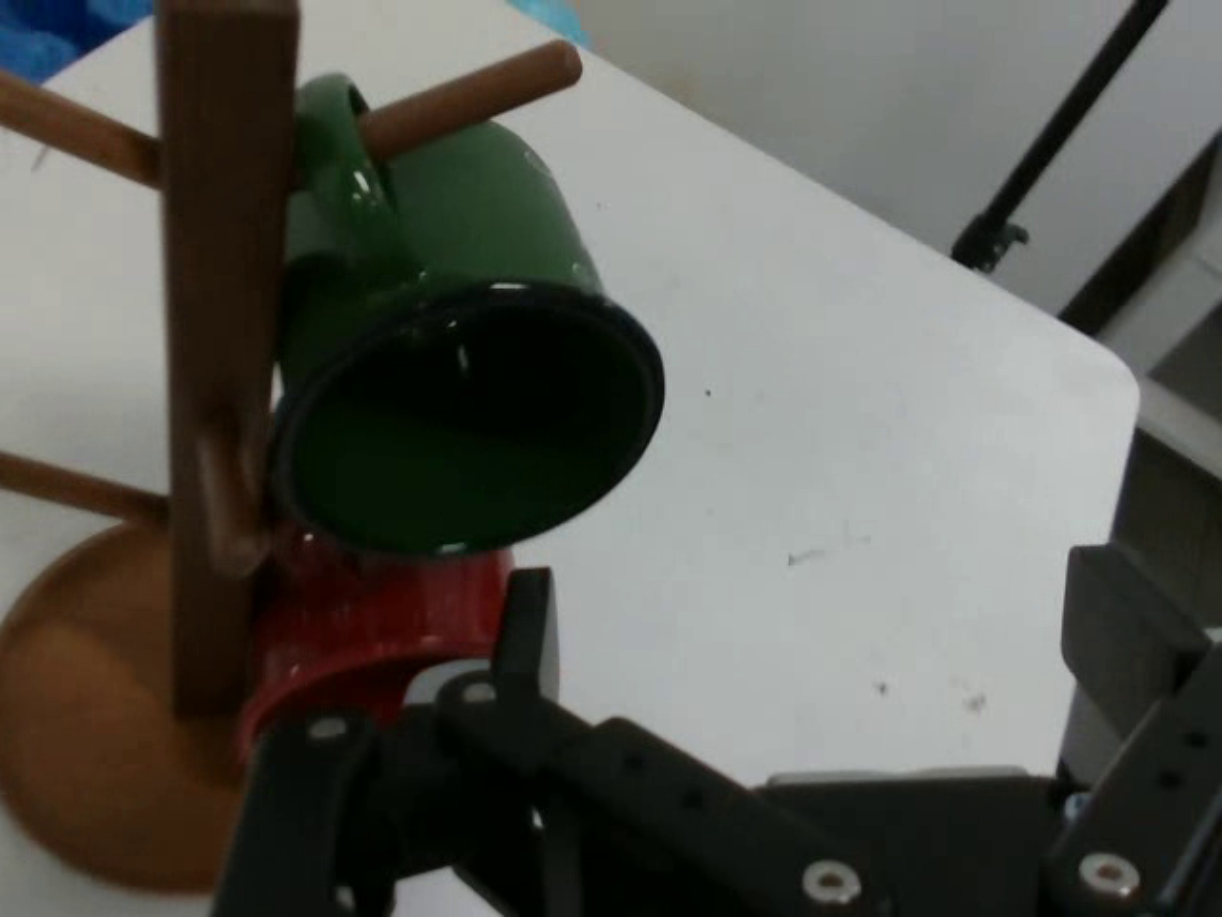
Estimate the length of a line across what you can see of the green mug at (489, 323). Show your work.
Actual span ≈ 8.2 cm
Endpoints: (283, 309), (647, 334)
Apparent span = sqrt((647 - 283)^2 + (334 - 309)^2) = 365 px
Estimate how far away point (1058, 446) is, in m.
0.674
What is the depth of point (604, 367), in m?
0.292
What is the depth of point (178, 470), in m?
0.301
